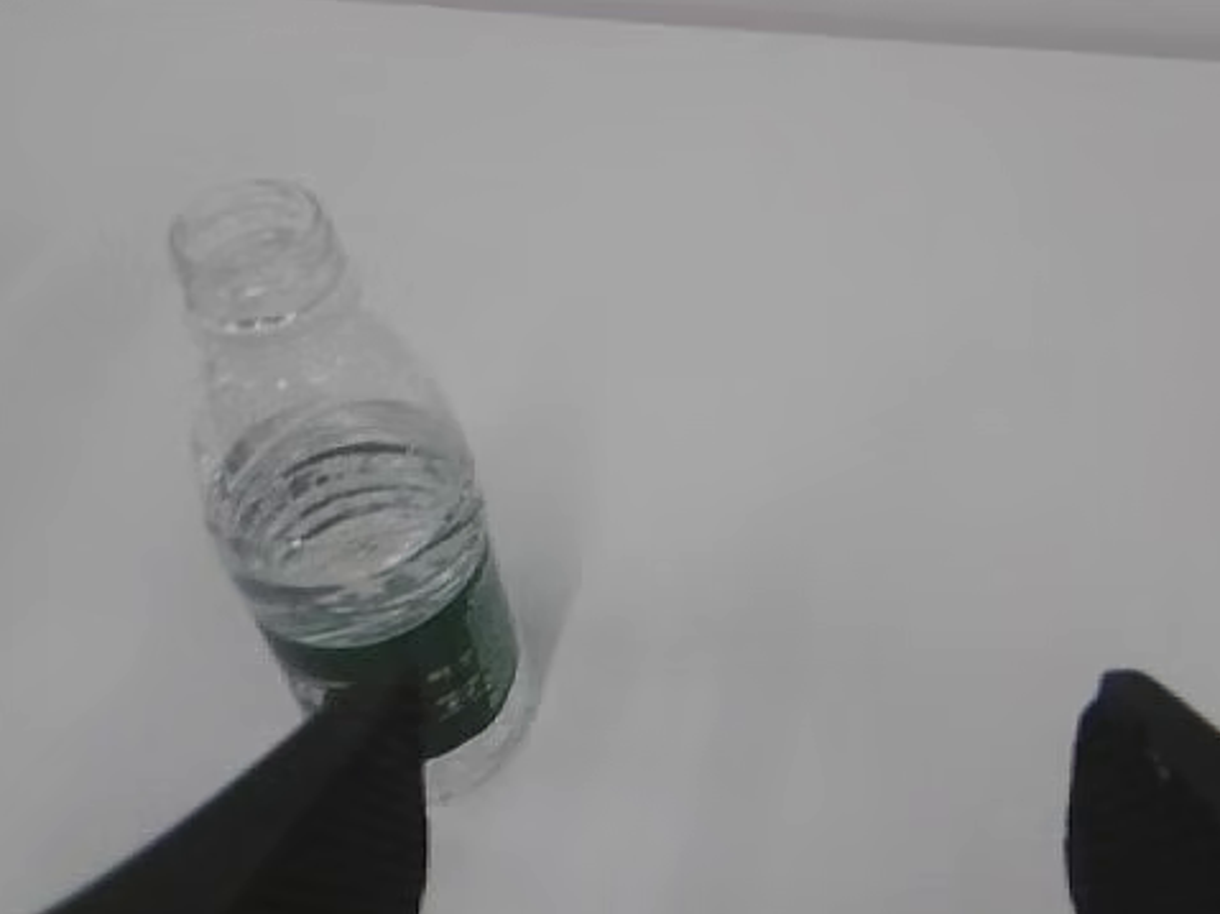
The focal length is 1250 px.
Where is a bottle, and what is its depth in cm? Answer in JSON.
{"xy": [350, 529], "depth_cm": 27.0}
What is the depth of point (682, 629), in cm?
37.7
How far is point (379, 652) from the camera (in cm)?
28.7
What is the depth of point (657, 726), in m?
0.356
